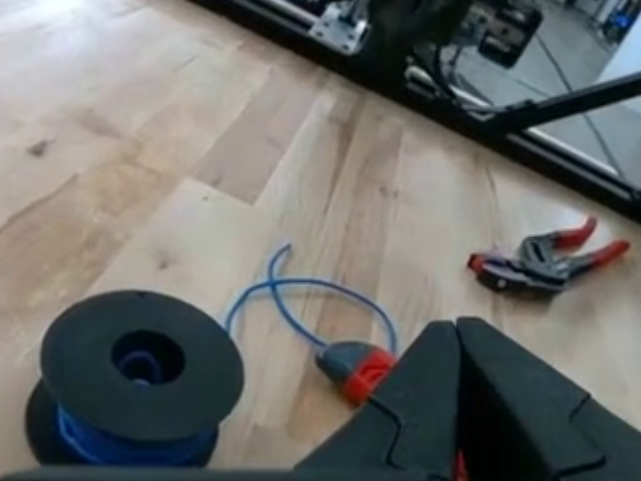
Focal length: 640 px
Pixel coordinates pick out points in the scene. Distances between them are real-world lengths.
**How far is point (427, 14) from point (348, 428)? No need to be exact.**
47 centimeters

**Which is farther from the spot the photo was taken from, point (427, 14) or point (145, 154)?**
point (427, 14)

**Are the camera and point (46, 112) less than 30 centimeters apart?**
no

**Need depth of point (209, 26) from the camera. No need to be exact.**
64 centimeters

**Depth check: is point (187, 414) in front of point (348, 428) from the camera's point of view?**
no

**Tell me how far into the scene point (116, 4) sits, measured from the camera. No need to be exact.**
59 centimeters

